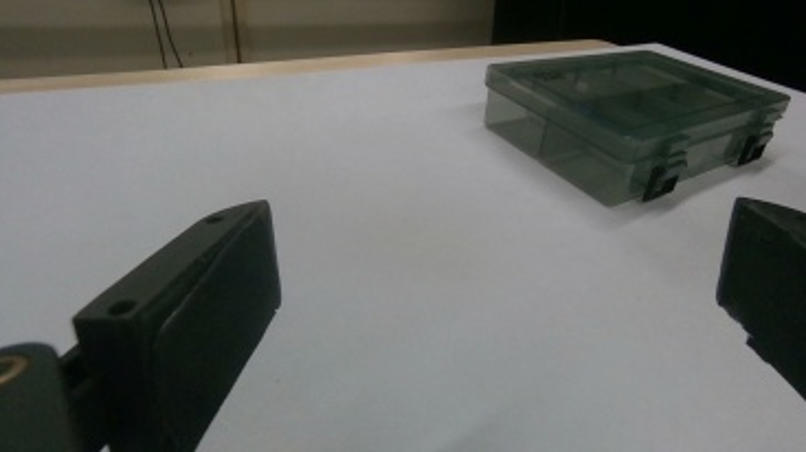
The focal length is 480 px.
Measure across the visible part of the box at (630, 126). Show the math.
Real span ≈ 20.1 cm
Endpoints: (505, 139), (780, 112)
Apparent span = √((780 - 505)² + (139 - 112)²) = 276 px
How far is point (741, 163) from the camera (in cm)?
35.1
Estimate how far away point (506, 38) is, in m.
1.530
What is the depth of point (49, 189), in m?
0.238
